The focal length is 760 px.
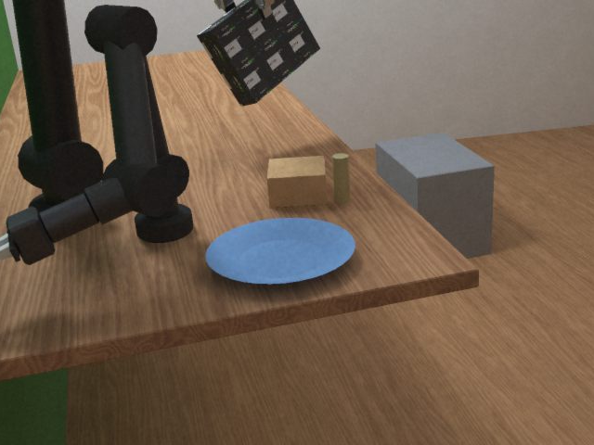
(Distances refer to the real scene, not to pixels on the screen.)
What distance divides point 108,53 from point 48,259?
0.35 metres

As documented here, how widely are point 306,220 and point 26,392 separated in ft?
3.10

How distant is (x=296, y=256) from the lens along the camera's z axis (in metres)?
1.16

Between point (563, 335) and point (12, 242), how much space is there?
2064mm

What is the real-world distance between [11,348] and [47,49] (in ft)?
1.68

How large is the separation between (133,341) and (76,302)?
0.458 ft

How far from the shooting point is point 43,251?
1.03 meters

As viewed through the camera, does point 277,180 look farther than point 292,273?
Yes

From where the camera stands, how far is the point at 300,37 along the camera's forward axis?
1630 mm

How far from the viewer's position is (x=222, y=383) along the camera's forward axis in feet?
8.13

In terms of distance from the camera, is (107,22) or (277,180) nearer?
(107,22)

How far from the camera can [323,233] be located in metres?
1.21

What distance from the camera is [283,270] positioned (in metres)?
1.12

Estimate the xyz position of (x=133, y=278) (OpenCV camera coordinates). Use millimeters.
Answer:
(-245, 84, 1141)

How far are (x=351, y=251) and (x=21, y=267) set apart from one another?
52.0 centimetres

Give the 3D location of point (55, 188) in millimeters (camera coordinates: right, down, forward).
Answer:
(-407, -57, 1288)

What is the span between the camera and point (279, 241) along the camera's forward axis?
3.981 ft

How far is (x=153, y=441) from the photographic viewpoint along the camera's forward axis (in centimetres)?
223.7

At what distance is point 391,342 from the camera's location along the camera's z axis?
8.599ft

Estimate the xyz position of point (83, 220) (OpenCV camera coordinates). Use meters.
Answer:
(-0.292, -0.003, 1.042)
